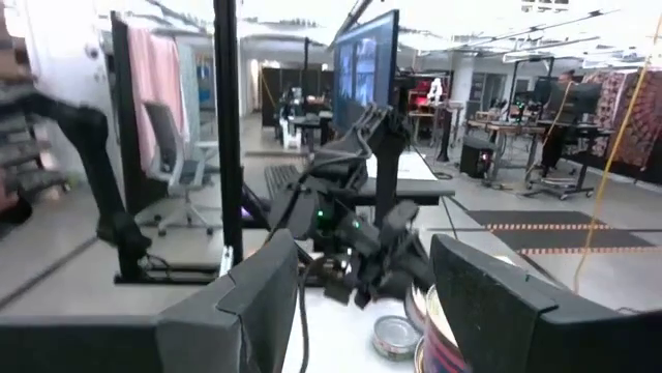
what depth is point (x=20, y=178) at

The camera sees point (x=20, y=178) at a depth of 304.8 centimeters.

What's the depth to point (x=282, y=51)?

Looking through the camera, point (x=282, y=51) is about 535.0 centimeters away.

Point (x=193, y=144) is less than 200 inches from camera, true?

Yes.

